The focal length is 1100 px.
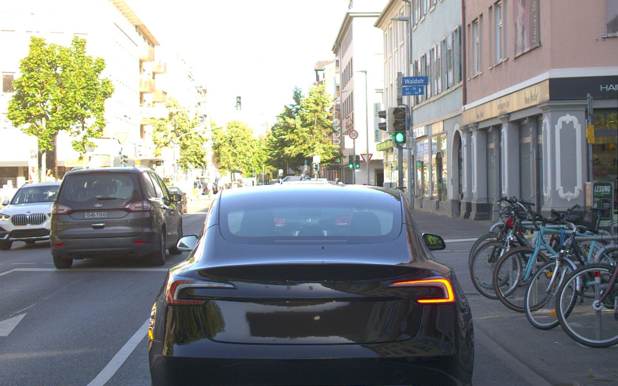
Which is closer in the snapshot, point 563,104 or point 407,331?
point 407,331

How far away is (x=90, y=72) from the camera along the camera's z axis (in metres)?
44.2

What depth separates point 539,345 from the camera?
9.70m

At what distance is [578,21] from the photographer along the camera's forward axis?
86.9 feet

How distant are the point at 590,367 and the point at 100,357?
4.08m

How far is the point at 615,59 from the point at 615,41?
0.44 meters

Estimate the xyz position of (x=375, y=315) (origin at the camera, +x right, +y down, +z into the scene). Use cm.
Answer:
(35, 63, 556)

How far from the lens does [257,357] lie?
5.63 meters

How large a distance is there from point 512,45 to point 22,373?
25.8m

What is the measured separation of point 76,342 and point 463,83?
32687 millimetres

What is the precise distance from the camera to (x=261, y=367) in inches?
217

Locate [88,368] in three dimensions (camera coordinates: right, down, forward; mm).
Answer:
(-1746, 1429, 8827)

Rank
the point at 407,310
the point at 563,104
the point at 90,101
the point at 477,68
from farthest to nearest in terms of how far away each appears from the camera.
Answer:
the point at 90,101 > the point at 477,68 > the point at 563,104 > the point at 407,310

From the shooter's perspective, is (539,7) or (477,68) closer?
(539,7)

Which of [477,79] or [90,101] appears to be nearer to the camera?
[477,79]

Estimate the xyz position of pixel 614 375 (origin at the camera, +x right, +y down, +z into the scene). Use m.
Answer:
(2.32, 1.40, 8.32)

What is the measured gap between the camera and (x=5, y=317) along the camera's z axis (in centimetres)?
1225

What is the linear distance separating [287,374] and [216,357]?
385mm

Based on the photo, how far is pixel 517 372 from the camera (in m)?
8.63

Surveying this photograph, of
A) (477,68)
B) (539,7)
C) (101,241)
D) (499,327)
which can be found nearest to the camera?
(499,327)

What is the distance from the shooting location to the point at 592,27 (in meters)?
26.4

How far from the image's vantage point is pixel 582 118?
2639 cm

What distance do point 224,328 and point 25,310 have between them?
7.80m
